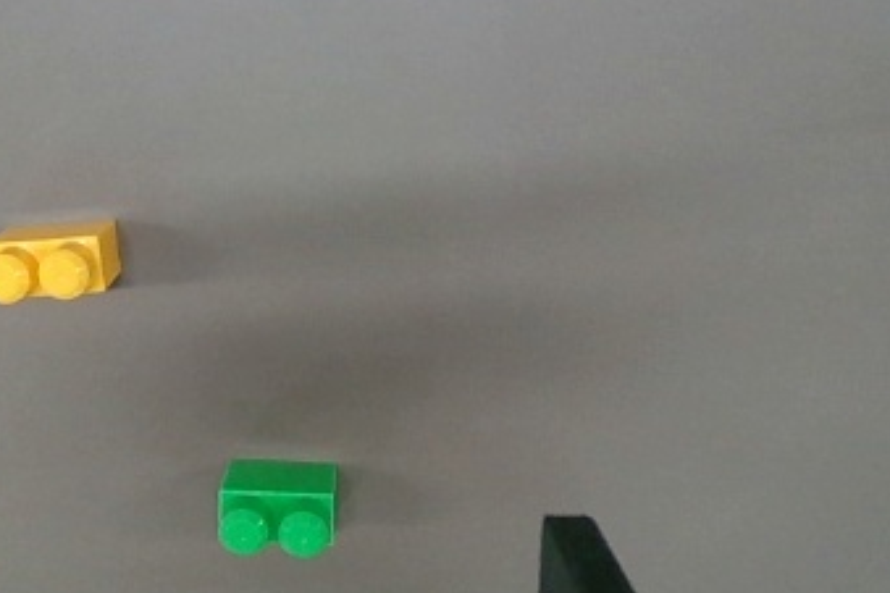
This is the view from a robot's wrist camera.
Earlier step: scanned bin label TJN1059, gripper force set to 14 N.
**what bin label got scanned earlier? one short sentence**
The scanned bin label was TJN1059.

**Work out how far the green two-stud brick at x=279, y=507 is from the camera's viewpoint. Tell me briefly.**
54.7 cm, roughly.

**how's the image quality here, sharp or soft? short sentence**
The image is a bit soft and low-res, but the objects are still clear.

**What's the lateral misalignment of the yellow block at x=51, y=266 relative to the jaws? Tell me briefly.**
Roughly 12.3 cm left for the yellow block at x=51, y=266.

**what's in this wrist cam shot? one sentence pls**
A yellow toy brick cut off at the left edge and a green two-stud brick lower down sit on a plain grey surface, with a dark tapered piece poking in at the bottom edge.

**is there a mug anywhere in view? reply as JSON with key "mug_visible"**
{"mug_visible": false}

